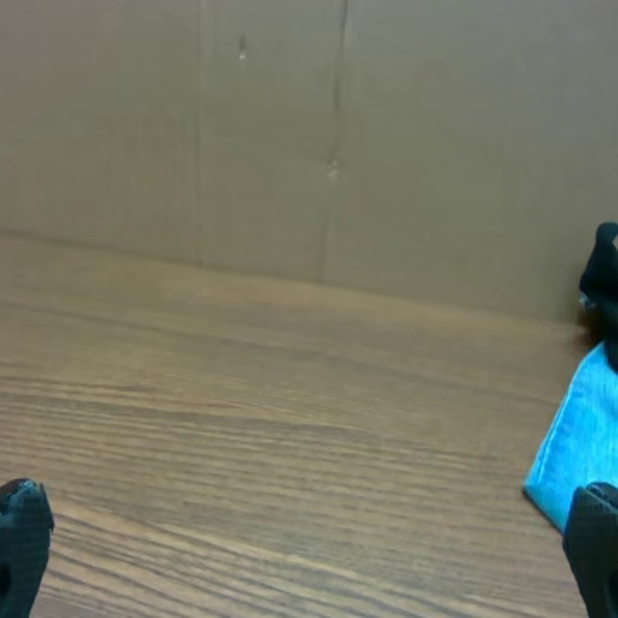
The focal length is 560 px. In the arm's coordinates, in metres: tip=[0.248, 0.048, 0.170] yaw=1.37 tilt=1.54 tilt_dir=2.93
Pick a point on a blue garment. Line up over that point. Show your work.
Blue garment: at (611, 445)
Going straight down, the gripper lands: below the picture
Error right in the picture ~ 0.238 m
Error up in the picture ~ 0.248 m
Picture right, in the arm's axes = (cos(yaw), sin(yaw)) = (cos(1.37), sin(1.37)) = (0.199, 0.980)
Picture up, in the arm's axes = (-sin(yaw), cos(yaw)) = (-0.980, 0.199)
Move = error right * picture right + error up * picture up = 0.238 * (0.199, 0.980) + 0.248 * (-0.980, 0.199) = (-0.196, 0.283) m
New position = tip + move = (0.248, 0.048) + (-0.196, 0.283) = (0.052, 0.331) m
Length of the move = sqrt((-0.196)**2 + 0.283**2) = 0.344 m
Lined up already (within 0.02 m)? 0.344 >= 0.02, so no
